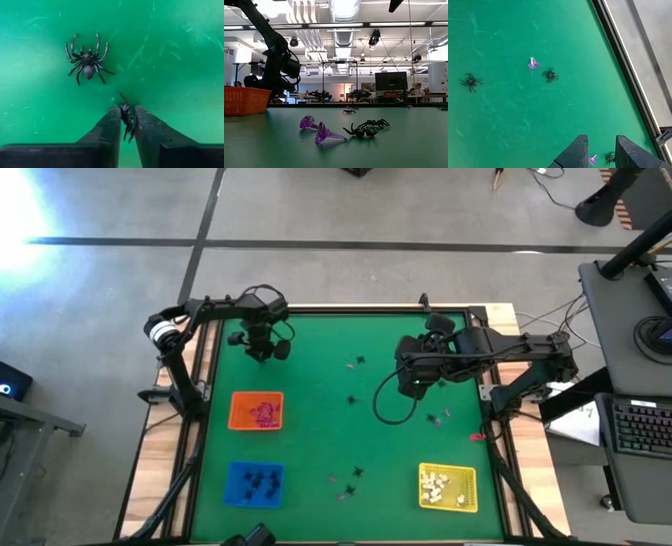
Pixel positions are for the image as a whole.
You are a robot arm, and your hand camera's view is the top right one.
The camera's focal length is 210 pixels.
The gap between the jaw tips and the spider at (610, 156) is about 35.5 centimetres.
